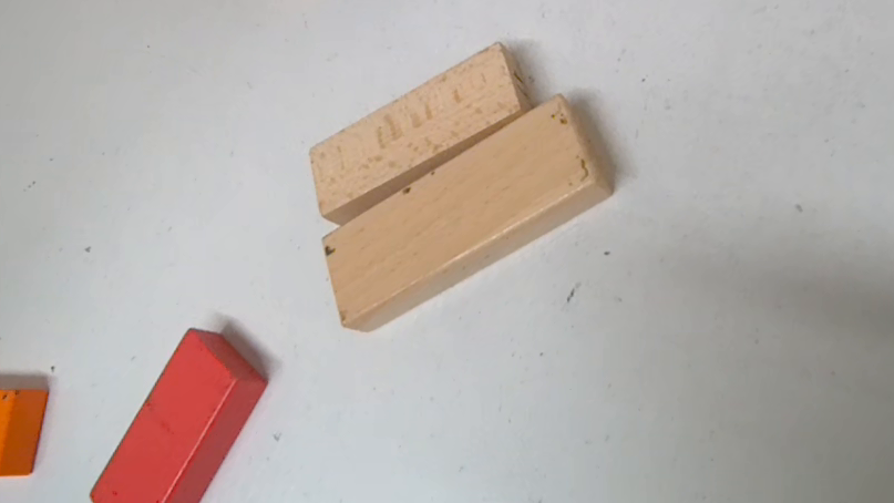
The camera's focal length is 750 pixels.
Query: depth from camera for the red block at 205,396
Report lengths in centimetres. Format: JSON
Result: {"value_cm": 24.1}
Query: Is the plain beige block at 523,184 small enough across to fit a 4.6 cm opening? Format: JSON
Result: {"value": true}
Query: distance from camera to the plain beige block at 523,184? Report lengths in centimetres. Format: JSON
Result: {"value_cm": 21.9}
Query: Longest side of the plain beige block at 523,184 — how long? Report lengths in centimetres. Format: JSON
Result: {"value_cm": 9.0}
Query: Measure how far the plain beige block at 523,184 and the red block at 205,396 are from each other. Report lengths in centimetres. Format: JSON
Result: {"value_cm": 12.3}
